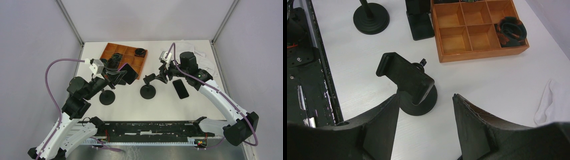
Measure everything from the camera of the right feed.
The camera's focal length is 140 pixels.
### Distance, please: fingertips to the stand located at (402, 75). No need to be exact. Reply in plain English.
The stand located at (402, 75) lies roughly 6 cm from the fingertips.

